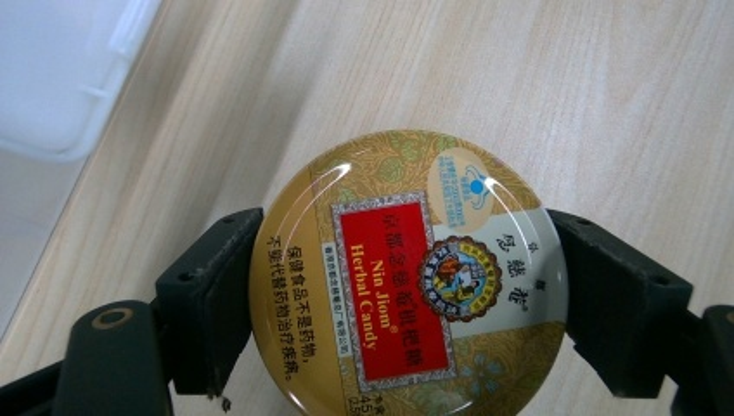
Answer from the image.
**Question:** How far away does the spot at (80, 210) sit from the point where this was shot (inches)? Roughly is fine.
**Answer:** 5 in

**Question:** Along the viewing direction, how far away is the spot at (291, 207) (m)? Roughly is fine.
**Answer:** 0.08 m

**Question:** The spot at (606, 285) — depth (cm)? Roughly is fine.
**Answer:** 7 cm

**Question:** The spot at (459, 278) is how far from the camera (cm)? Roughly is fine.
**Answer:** 7 cm

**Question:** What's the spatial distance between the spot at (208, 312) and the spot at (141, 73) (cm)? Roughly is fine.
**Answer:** 11 cm

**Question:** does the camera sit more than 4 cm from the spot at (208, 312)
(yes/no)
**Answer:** yes

